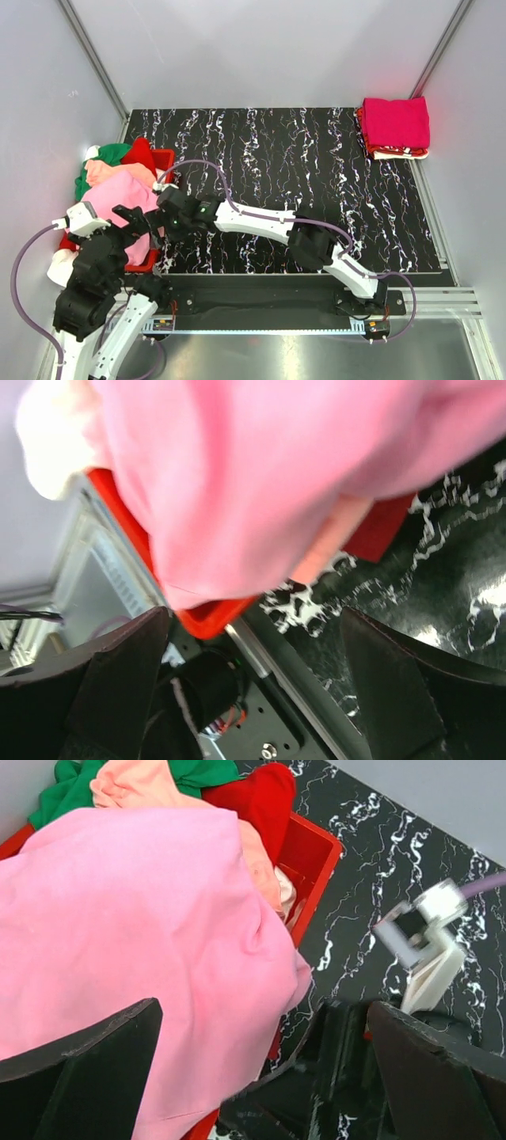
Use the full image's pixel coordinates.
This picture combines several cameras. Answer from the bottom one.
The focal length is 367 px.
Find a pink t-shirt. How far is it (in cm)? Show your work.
Position in the image: (135, 924)
Endpoints: (40, 831), (210, 1113)
Size in pixels = √((210 − 40)² + (1113 − 831)²) = 329 px
Physical size ≈ 27.0 cm
Depth = focal length × physical size / size in pixels = 367 × 27.0 / 329 = 30.1 cm
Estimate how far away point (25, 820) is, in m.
0.360
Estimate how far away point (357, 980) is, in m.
0.490
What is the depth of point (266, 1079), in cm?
20.9
